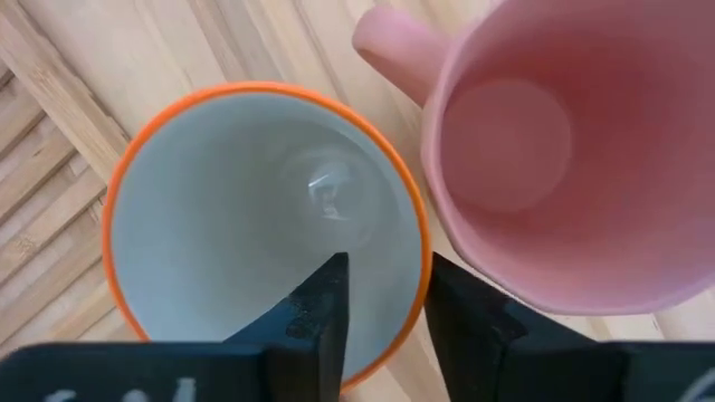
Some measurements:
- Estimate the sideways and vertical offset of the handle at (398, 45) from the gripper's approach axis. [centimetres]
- It's 0.2 centimetres to the right and 6.2 centimetres up.
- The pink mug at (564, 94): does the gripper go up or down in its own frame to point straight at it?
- Move up.
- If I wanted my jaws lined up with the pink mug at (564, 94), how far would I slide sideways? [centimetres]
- Something like 8.2 centimetres to the right.
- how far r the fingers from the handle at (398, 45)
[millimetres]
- 64 millimetres from the fingertips.
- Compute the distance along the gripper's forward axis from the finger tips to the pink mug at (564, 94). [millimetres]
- 71 millimetres in the pointing direction.
